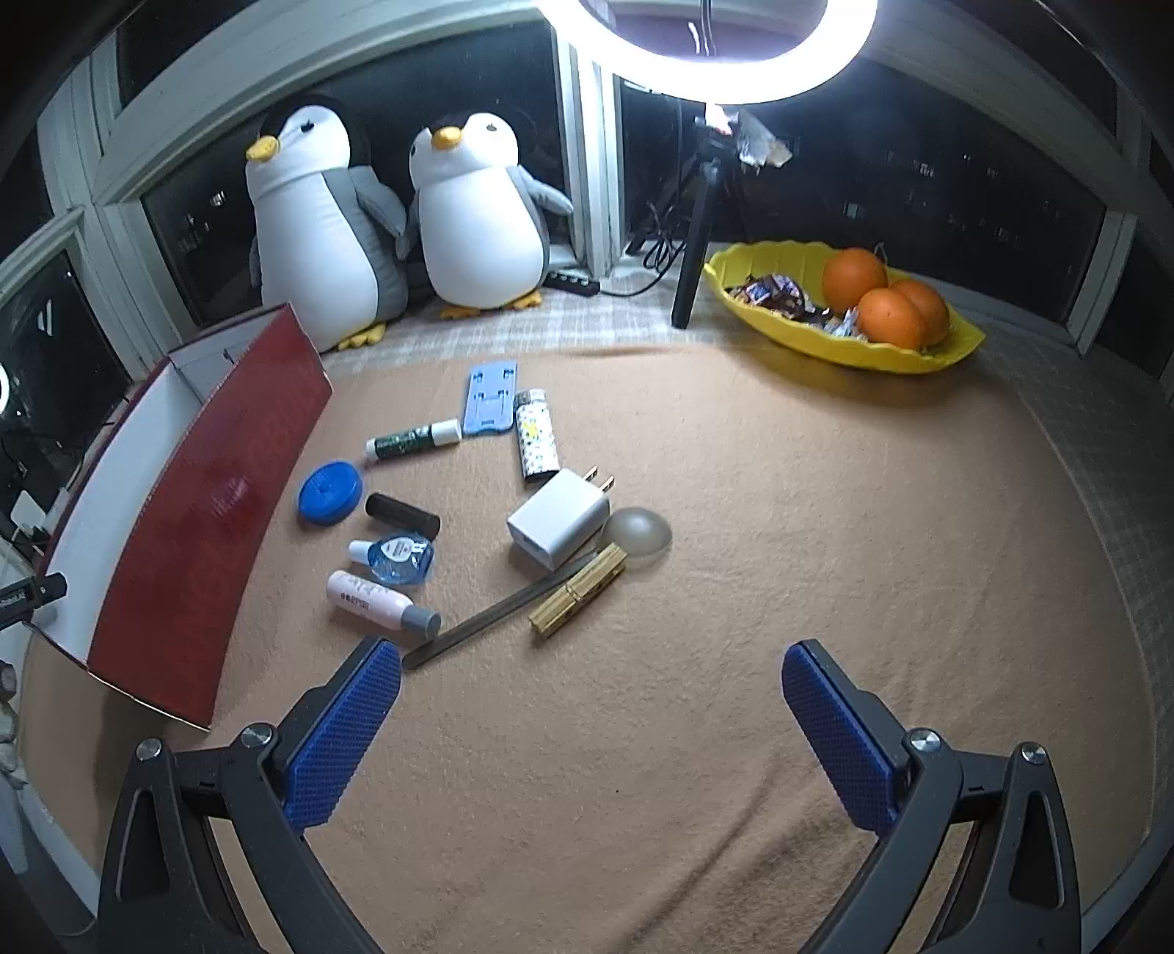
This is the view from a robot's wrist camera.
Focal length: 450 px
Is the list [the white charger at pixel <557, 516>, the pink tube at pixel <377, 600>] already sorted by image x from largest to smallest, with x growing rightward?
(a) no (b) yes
(b)
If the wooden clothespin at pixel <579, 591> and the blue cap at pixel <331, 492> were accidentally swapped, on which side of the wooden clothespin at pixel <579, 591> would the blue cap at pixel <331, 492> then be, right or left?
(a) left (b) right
(b)
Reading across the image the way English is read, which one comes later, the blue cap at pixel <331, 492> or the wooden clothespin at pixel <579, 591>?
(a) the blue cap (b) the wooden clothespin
(b)
